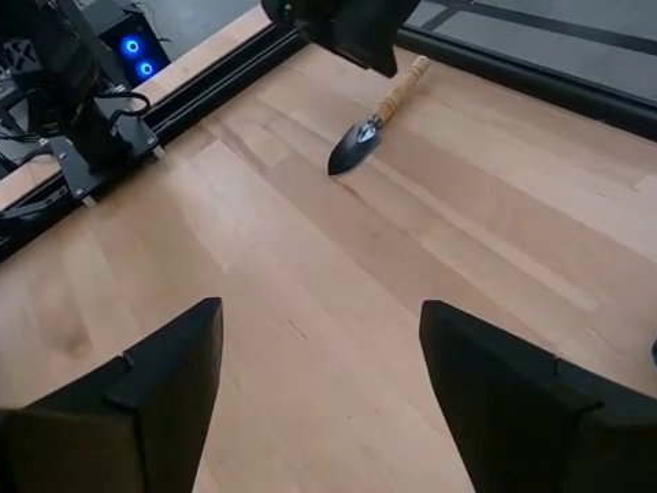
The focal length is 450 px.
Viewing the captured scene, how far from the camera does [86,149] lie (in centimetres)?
51.7

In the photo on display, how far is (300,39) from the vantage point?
609 millimetres

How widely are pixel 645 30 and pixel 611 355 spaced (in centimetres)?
188.2

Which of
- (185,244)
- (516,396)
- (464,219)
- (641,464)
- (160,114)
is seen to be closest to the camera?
(641,464)

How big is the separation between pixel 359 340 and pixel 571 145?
250 millimetres

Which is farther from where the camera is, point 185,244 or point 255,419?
point 185,244

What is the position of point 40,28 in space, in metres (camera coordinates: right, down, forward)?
(-0.278, -0.211, 0.399)

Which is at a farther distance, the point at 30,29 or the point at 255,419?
the point at 30,29

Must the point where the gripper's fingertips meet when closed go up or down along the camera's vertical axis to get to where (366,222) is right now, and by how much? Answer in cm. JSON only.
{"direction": "up", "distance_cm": 4.0}

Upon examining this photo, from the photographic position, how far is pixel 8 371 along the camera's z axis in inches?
16.21

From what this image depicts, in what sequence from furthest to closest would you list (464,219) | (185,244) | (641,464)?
1. (185,244)
2. (464,219)
3. (641,464)

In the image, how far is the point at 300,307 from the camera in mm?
372

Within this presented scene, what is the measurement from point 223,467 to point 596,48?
195.3cm

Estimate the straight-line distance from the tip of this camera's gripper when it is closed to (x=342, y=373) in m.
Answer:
0.234

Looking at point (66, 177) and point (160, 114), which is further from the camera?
point (160, 114)

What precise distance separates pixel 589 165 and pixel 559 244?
8.5cm

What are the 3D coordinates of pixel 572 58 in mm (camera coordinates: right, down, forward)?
(892, -692, 1711)

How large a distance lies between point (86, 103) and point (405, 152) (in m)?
0.352

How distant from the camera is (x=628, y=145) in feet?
1.265

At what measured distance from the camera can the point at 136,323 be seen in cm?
40.7

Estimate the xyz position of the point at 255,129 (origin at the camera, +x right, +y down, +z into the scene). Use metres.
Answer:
(-0.090, -0.143, 0.535)

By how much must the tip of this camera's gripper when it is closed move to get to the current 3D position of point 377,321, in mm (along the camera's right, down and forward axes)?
(37, 39, 238)

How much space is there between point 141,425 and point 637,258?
1.186ft

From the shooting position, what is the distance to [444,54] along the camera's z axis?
505mm

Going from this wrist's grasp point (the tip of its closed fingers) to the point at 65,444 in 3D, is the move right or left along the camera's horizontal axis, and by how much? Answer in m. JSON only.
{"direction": "left", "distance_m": 0.025}

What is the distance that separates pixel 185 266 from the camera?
1.419 ft

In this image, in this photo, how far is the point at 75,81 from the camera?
1.425 feet
